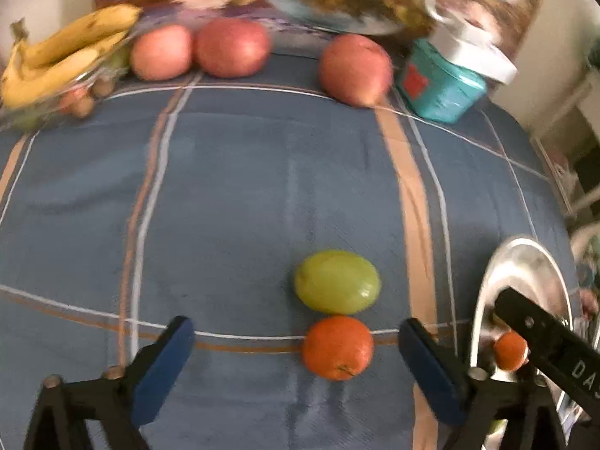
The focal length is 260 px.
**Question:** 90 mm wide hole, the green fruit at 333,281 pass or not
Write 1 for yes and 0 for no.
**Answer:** 1

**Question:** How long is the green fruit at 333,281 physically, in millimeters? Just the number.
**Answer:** 51

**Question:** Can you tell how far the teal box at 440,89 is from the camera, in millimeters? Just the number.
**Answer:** 214

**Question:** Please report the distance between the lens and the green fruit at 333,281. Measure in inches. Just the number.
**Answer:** 5.4

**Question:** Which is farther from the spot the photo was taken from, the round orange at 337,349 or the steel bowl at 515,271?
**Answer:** steel bowl

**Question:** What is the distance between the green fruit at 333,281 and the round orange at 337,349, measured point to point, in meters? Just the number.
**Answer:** 0.037

